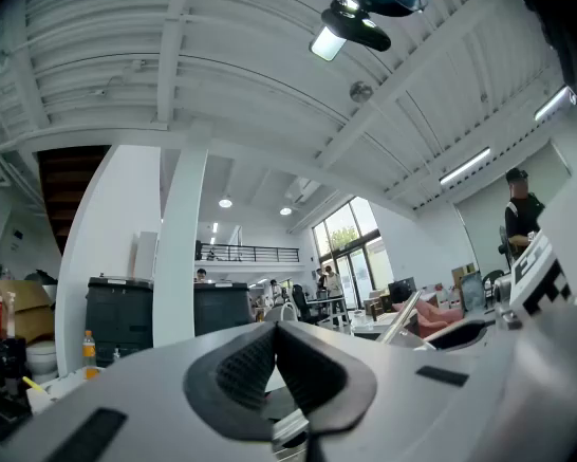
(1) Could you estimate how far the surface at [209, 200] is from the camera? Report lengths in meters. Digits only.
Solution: 5.85
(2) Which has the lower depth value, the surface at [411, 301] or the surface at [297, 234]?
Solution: surface at [411, 301]
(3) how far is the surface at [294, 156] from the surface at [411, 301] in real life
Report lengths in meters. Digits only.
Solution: 1.81
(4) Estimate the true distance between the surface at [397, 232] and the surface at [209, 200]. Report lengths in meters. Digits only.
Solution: 6.61
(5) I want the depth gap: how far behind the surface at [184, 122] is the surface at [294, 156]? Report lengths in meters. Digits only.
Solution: 0.56
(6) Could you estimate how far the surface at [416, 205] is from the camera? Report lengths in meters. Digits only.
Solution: 3.75
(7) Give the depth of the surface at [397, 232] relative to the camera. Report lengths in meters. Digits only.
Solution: 4.24
